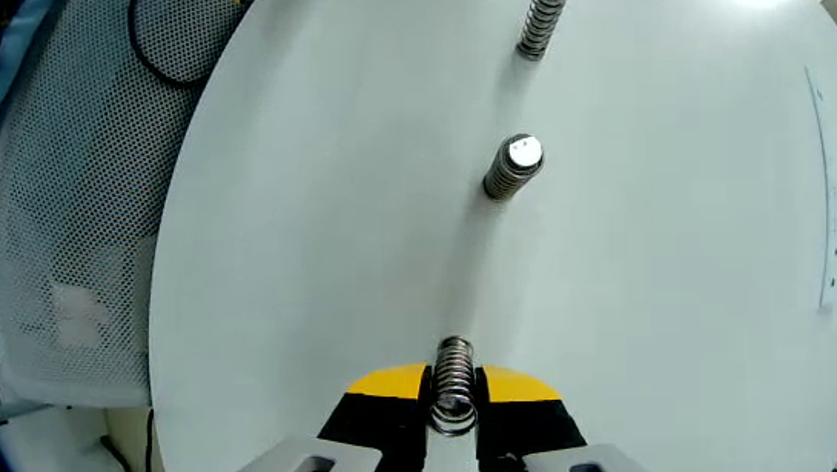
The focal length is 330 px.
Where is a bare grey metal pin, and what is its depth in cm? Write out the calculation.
Pixel: (516, 160)
Endpoints: (498, 153), (525, 180)
Size in pixels = √((525 - 498)² + (180 - 153)²) = 38 px
Actual size ≈ 1.3 cm
Distance from the camera = focal length · actual size / size in pixels = 330 · 1.3 / 38 = 11.3 cm
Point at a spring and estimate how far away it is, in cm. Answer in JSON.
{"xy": [547, 3], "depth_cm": 12.2}
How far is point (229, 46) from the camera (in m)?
0.17
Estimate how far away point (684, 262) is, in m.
0.15
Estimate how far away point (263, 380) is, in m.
0.15
